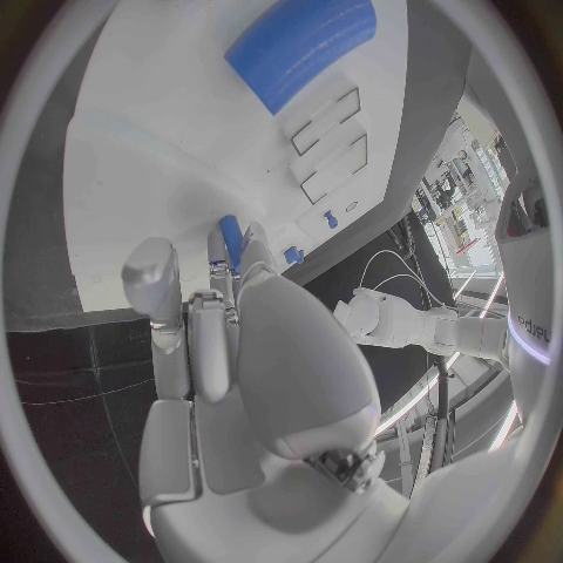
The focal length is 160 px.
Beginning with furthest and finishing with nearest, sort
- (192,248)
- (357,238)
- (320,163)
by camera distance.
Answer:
(357,238), (192,248), (320,163)

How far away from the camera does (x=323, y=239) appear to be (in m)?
0.33

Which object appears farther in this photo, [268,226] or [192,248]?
[268,226]

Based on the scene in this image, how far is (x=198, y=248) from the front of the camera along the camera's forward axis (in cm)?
14.5

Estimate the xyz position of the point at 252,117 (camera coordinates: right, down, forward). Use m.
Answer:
(-0.014, -0.081, 0.077)

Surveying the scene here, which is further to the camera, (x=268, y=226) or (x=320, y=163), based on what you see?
(x=268, y=226)

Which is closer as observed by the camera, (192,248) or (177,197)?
(177,197)

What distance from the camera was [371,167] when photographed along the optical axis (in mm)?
162

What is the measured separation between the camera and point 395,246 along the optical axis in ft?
2.27

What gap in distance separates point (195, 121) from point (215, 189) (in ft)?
0.14

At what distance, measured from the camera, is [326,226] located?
0.27 m

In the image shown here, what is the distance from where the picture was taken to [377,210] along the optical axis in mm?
322

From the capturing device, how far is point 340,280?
0.78 metres

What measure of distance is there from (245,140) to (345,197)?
0.535 feet

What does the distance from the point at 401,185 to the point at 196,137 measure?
0.39 m

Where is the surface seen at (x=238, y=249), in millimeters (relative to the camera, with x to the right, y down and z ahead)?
(-30, -20, 123)

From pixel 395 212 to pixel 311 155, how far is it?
505mm

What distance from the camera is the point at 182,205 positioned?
95 millimetres

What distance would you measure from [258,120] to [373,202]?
282 mm

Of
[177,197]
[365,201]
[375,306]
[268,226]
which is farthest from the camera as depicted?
[375,306]

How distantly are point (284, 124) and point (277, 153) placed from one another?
2.2 cm

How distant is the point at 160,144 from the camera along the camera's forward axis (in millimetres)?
60

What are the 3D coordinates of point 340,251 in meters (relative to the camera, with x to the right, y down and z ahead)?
(0.229, -0.083, 0.524)
